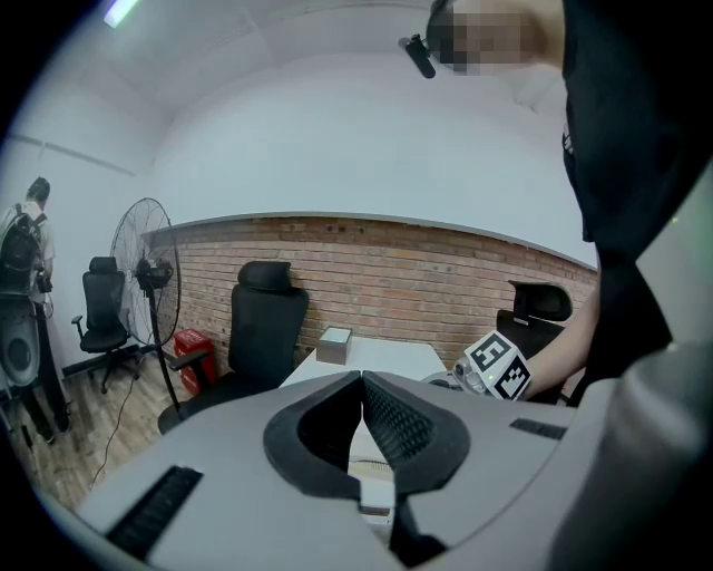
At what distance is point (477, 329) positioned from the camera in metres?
0.941

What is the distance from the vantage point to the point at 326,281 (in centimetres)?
99.2

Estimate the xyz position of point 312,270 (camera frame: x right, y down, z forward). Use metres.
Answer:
(-0.287, -0.102, 0.995)

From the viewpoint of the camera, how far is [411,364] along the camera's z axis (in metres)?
0.702

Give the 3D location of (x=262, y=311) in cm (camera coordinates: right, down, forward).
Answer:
(-56.5, 14.3, 89.2)

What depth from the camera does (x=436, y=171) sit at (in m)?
0.769

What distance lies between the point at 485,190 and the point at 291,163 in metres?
1.142

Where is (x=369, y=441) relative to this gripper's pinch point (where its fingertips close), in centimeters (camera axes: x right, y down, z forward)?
(0.9, 22.6, 13.2)

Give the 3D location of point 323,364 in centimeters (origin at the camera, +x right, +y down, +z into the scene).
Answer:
(-14.8, 31.6, 64.5)

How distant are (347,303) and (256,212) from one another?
77.8 cm

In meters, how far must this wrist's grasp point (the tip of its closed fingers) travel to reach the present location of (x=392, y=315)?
0.893

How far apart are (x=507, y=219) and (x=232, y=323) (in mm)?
1770

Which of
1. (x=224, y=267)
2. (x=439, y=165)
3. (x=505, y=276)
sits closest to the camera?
(x=439, y=165)

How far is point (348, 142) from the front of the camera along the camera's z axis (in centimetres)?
78.9

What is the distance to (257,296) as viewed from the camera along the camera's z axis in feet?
2.980

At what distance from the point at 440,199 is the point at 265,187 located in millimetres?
1005

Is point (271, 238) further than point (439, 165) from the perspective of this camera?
Yes

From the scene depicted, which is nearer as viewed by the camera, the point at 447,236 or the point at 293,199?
the point at 293,199

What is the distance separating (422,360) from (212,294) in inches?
60.05

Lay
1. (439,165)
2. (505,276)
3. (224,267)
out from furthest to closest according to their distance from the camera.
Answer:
(224,267), (505,276), (439,165)

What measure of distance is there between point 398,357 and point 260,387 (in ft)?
2.560

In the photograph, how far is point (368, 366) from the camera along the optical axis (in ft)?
2.179

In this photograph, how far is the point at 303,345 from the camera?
3.384 ft

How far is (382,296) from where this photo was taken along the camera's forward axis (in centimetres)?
97.3

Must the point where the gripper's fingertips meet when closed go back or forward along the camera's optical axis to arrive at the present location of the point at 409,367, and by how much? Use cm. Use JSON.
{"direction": "forward", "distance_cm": 56.6}

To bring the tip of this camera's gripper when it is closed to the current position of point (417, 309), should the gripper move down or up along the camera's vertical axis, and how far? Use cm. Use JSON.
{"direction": "down", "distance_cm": 7.9}

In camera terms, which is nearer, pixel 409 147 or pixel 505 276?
pixel 409 147
